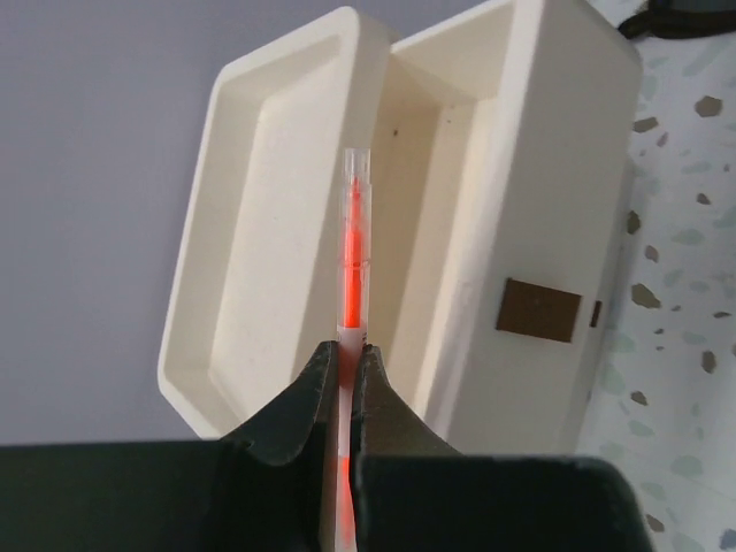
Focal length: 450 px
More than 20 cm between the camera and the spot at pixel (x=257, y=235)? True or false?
true
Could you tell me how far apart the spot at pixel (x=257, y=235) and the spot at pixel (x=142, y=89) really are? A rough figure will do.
~15 cm
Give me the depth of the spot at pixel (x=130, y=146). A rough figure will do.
~35 cm
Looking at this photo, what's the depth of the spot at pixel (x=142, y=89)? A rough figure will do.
~35 cm
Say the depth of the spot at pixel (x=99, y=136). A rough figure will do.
~34 cm
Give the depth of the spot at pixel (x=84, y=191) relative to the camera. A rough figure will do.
~34 cm
